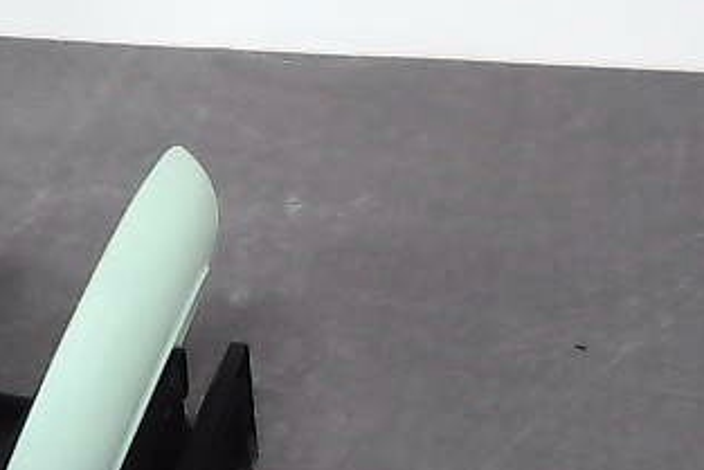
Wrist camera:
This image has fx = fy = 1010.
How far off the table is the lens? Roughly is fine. It's 39 cm up.
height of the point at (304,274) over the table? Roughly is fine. It's 0 cm up.
